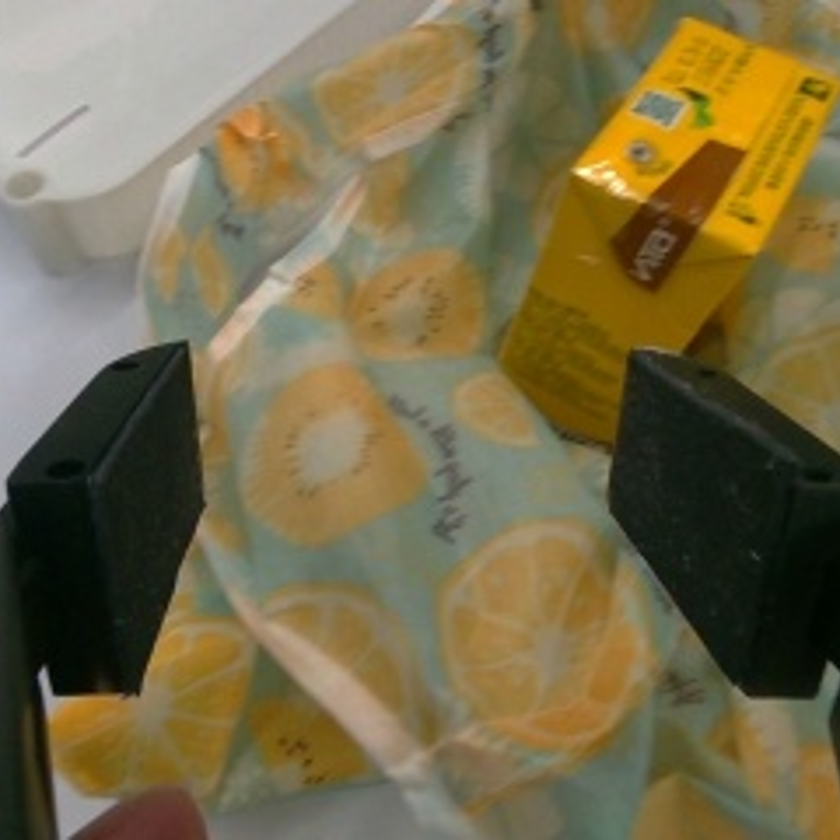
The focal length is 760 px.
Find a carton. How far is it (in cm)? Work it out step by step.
Location: (666, 211)
Opposite edges: (573, 174), (741, 281)
Size in the image = √((741 − 573)² + (281 − 174)²) = 199 px
True size ≈ 4.0 cm
Depth = focal length × true size ÷ size in the image = 760 × 4.0 ÷ 199 = 15.3 cm
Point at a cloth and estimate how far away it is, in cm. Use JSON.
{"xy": [369, 526], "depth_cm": 15.2}
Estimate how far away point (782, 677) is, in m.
0.083
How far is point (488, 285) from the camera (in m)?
0.225
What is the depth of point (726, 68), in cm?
16.9
